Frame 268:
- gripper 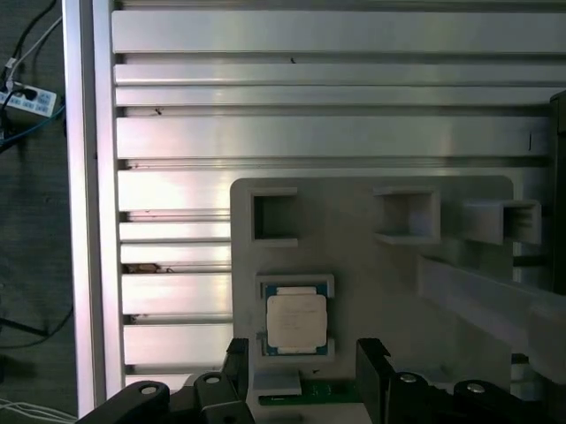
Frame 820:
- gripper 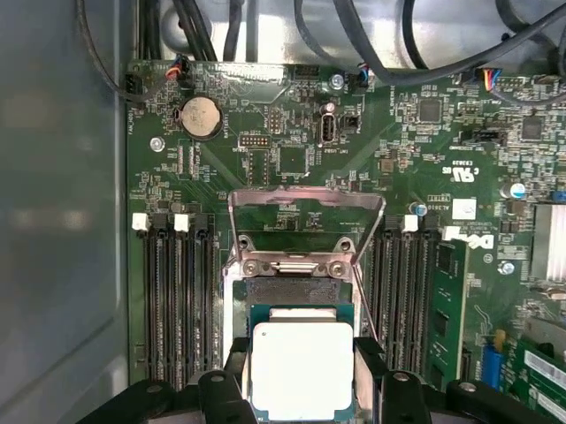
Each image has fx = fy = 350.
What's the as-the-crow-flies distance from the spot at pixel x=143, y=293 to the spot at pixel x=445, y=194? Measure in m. 0.177 metres
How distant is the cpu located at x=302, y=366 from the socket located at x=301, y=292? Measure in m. 0.041 metres
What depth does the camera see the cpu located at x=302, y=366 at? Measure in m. 0.148 metres
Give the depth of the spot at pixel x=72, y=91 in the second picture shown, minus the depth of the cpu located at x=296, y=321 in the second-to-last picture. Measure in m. -0.110 metres
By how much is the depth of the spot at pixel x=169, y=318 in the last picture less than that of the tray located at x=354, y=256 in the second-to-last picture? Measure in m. 0.071 metres
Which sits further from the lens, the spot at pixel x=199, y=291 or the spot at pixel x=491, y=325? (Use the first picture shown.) the spot at pixel x=199, y=291
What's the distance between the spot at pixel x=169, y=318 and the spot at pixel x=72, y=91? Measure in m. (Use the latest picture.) 0.122 metres
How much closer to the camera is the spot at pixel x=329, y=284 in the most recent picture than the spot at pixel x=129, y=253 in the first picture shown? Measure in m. 0.076 metres
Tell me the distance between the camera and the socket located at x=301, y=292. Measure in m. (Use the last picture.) 0.181 metres
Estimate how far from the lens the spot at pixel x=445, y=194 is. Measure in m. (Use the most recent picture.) 0.196 metres
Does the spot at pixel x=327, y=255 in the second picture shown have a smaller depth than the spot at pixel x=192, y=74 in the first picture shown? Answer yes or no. yes
